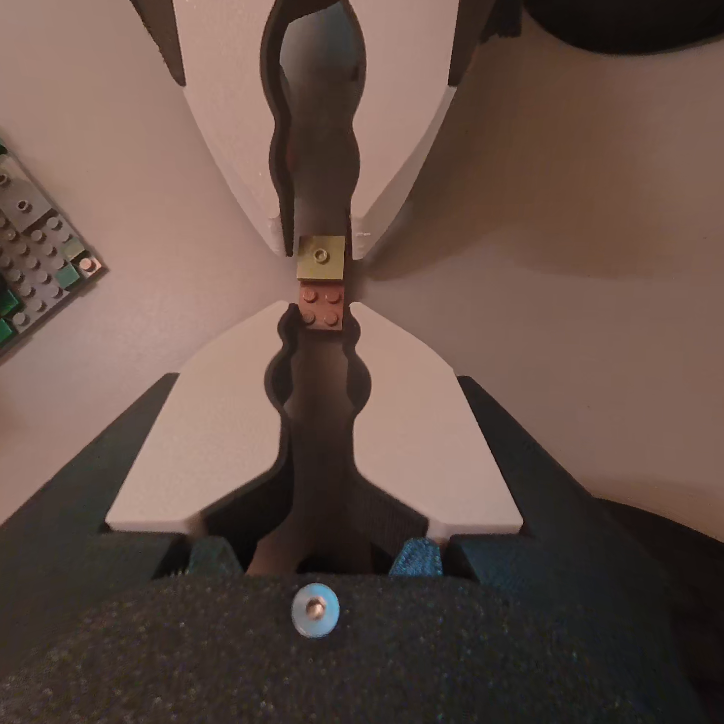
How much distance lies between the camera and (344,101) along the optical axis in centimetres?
15.9

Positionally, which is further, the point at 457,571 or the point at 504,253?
the point at 504,253

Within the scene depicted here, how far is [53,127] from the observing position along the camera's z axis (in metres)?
0.155

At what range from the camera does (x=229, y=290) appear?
0.485 ft

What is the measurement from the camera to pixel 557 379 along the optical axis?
5.75 inches

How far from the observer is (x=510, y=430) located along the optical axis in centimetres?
8.5

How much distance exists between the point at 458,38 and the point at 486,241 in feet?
0.237

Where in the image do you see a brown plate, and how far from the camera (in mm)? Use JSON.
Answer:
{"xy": [322, 307], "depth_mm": 138}

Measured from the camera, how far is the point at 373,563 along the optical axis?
13.7cm

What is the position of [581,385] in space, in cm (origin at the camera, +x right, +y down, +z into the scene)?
(7.4, 0.7, 14.6)

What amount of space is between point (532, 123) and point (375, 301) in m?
0.096

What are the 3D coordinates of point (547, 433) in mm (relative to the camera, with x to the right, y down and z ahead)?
(61, 23, 144)

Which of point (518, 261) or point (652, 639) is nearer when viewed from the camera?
point (652, 639)

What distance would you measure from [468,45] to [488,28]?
0.101 m

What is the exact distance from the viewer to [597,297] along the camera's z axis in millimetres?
150

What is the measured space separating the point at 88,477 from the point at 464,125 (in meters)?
0.173

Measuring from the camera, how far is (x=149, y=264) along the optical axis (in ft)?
0.486

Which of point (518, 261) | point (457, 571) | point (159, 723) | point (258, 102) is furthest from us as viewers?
point (518, 261)
